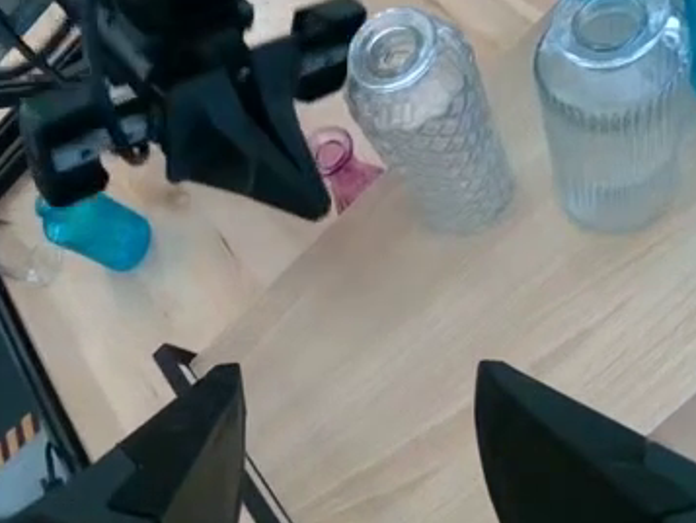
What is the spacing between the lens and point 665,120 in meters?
0.235

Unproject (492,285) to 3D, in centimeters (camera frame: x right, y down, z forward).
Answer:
(7.5, 1.3, 33.8)

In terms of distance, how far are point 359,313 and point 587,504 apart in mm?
292

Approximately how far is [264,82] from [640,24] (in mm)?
149

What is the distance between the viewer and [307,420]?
352 mm

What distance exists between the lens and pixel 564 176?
0.961ft

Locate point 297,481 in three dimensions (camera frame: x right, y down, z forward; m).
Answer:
(-0.028, 0.121, 0.343)

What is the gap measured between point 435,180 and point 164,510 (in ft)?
0.812

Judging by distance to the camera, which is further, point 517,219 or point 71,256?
point 71,256

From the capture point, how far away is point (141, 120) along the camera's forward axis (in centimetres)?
28.2

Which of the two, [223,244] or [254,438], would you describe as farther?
[223,244]

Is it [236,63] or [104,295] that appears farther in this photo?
[104,295]

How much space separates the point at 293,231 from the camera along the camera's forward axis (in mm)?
566

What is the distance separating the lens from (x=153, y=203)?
640 mm

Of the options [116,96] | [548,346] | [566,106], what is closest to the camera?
[566,106]

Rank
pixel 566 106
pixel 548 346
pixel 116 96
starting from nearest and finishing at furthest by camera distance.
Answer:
pixel 566 106 → pixel 116 96 → pixel 548 346

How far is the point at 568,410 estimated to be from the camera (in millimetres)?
84

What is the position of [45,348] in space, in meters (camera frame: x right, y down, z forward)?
(-0.316, 0.090, 0.636)

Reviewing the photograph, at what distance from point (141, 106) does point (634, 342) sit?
25.1cm

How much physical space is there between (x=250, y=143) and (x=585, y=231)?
0.174 meters

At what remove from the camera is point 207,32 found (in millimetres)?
281

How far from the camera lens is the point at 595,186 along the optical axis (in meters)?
0.282
